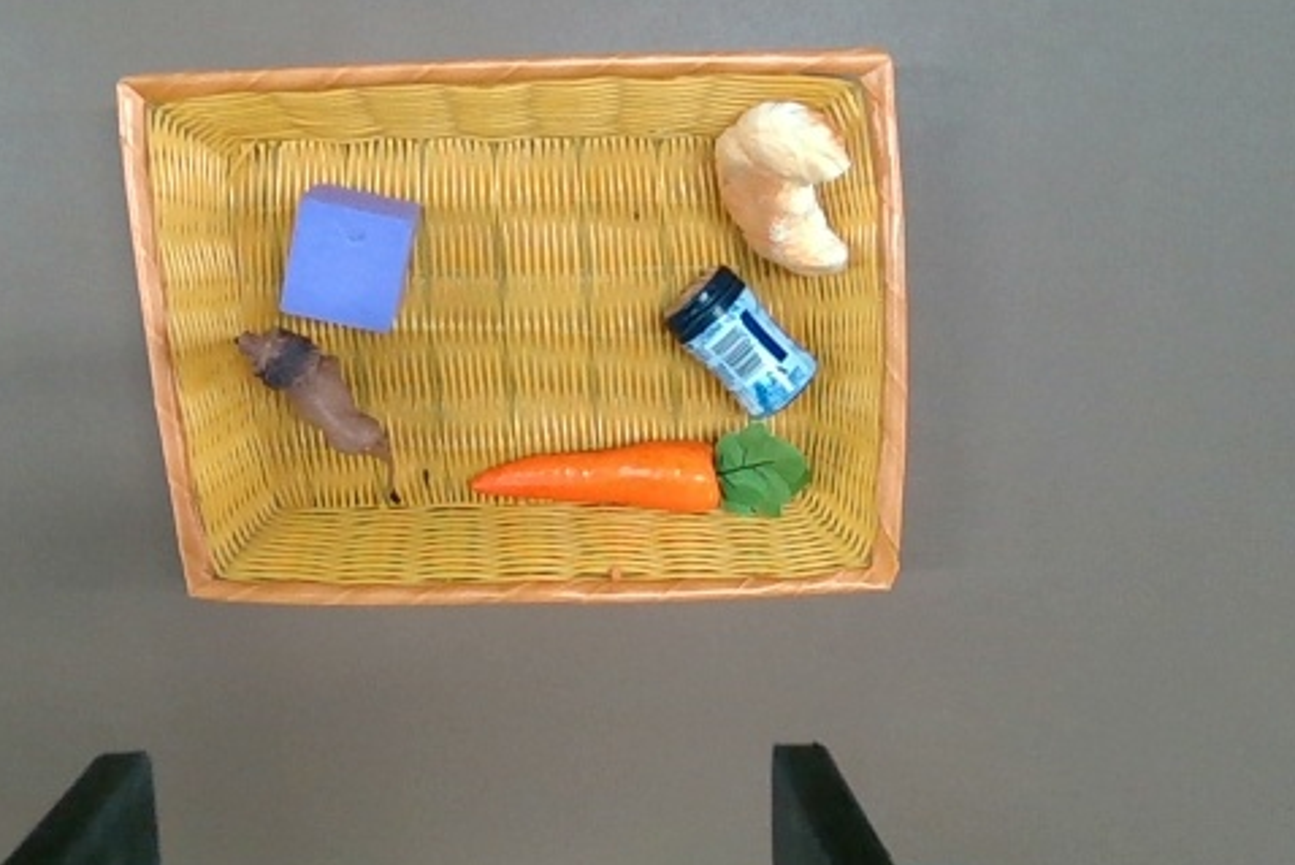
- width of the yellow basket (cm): 40
